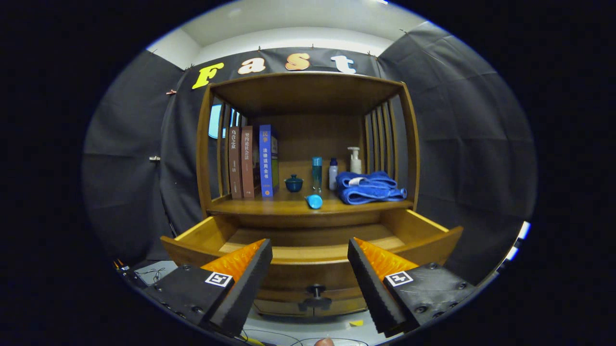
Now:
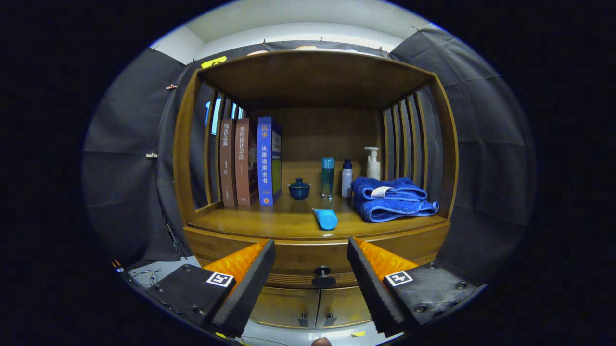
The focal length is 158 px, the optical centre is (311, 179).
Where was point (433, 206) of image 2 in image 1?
[401, 193]
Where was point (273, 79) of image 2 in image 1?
[271, 93]
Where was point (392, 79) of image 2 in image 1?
[368, 91]
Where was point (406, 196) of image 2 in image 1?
[377, 184]
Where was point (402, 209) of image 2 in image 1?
[373, 194]
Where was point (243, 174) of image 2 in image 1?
[248, 172]
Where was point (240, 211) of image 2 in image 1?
[246, 201]
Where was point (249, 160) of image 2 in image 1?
[253, 160]
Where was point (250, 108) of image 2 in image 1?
[251, 116]
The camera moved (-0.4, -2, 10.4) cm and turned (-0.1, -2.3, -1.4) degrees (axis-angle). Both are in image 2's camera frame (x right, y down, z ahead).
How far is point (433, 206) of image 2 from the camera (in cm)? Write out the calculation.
Match in image 1: (401, 193)
Lens distortion: too large to triangulate
Depth by eye ≈ 25.4 cm
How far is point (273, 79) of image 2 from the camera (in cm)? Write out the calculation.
Match in image 1: (271, 93)
Lens distortion: too large to triangulate
Depth by eye ≈ 30.5 cm
